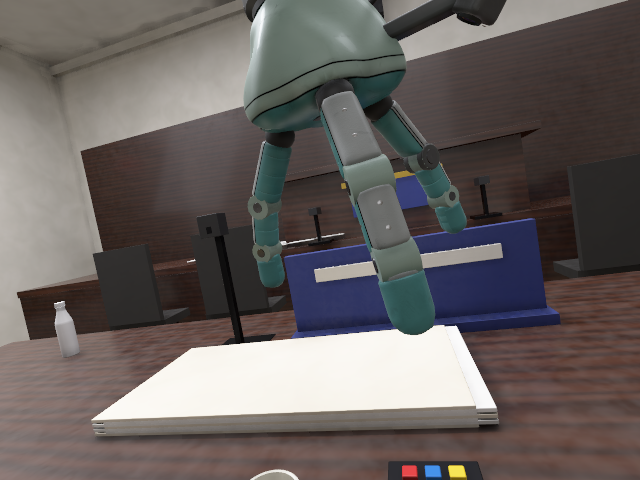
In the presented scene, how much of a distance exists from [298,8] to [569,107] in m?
3.381

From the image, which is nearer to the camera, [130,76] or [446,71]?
[446,71]

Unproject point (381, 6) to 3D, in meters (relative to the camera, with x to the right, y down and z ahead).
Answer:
(0.710, -2.695, 3.869)

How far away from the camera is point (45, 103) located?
502.8cm

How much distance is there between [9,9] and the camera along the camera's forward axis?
3.958m

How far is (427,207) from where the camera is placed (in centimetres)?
233.0

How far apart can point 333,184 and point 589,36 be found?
2.331 meters

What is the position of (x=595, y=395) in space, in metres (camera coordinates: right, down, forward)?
(0.460, 0.260, 0.560)

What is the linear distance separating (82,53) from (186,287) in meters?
4.694

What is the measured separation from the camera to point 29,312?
3103 mm

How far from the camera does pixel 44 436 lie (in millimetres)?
750

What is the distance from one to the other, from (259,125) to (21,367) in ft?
5.574

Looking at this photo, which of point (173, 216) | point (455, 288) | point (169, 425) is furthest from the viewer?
point (173, 216)

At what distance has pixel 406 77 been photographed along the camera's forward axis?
293.7 centimetres

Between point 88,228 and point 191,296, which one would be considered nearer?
point 191,296

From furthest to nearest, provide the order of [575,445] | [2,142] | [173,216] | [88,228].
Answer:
1. [88,228]
2. [2,142]
3. [173,216]
4. [575,445]

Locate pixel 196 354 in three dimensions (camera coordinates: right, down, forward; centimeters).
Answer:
(-36.4, 33.8, 98.9)

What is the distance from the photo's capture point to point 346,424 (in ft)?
1.903

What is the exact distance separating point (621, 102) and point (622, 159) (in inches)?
58.47

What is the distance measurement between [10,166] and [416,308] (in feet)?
19.827

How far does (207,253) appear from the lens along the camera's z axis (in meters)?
2.184

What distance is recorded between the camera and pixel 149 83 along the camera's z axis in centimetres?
491.7

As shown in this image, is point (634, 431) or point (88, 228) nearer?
point (634, 431)
